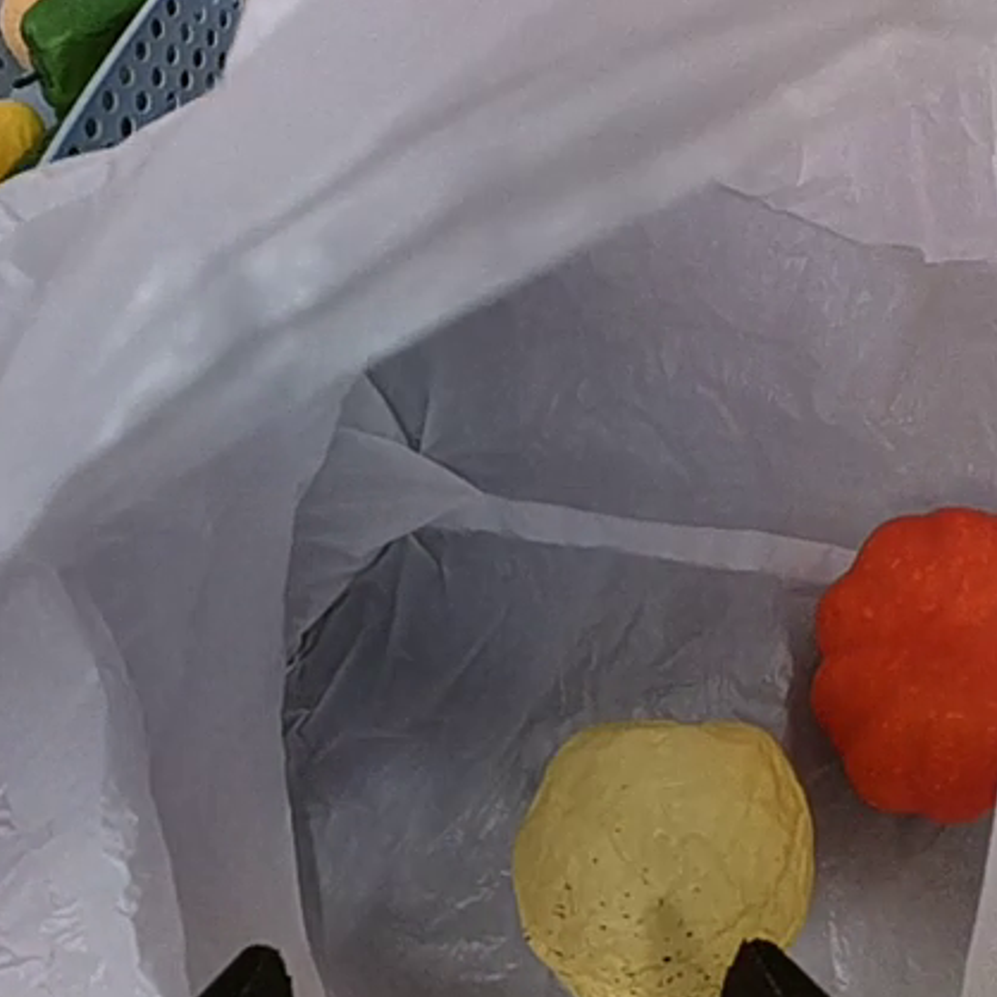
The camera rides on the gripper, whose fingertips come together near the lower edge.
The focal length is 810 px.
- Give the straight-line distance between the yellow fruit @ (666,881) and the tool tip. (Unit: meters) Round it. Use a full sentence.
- The straight-line distance between the gripper tips and the yellow fruit @ (666,881) is 0.06 m.
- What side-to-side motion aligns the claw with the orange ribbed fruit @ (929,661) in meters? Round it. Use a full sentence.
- The left/right displacement of the orange ribbed fruit @ (929,661) relative to the tool tip is 0.10 m to the right.
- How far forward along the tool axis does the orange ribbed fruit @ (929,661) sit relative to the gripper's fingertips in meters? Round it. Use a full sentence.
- The forward offset of the orange ribbed fruit @ (929,661) from the gripper's fingertips along the gripper's pointing direction is 0.08 m.
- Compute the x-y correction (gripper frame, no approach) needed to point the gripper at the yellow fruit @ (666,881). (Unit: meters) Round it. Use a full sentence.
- The sideways and vertical offset from the gripper's axis to the yellow fruit @ (666,881) is 0.03 m to the right and 0.03 m down.
